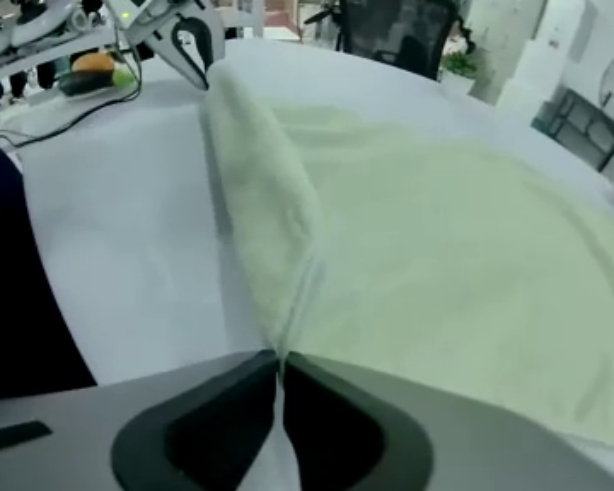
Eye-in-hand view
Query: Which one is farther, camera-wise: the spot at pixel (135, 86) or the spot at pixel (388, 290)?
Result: The spot at pixel (135, 86).
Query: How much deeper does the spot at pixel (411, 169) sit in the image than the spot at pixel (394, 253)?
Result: 6.6 centimeters.
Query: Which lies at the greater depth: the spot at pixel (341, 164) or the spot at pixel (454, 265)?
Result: The spot at pixel (341, 164).
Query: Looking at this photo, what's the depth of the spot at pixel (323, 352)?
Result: 13.4 centimeters.
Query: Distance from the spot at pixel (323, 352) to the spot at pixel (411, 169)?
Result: 18.4 centimeters.
